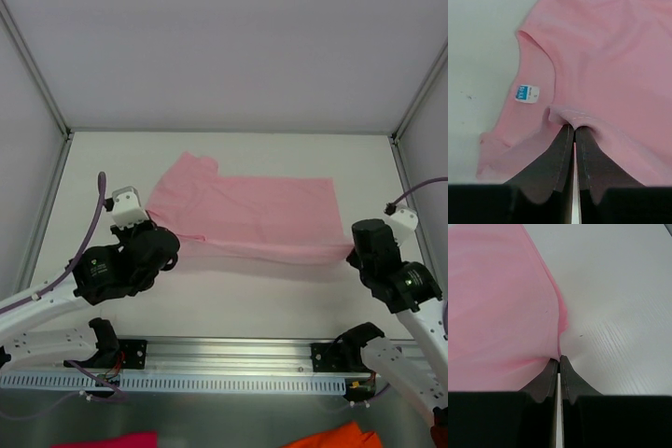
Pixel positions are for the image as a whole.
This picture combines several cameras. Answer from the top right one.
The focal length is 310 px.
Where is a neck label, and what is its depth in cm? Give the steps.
Position in the image: (526, 92)
Opposite edges: (517, 91), (538, 96)
Apparent size = sqrt((538 - 517)**2 + (96 - 91)**2) = 22 px
Physical size ~ 2.7 cm
Distance from the camera = focal length * physical size / apparent size = 310 * 2.7 / 22 = 38.0 cm
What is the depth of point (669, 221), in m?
0.031
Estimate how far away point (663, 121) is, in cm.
42.8
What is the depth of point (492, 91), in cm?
38.9
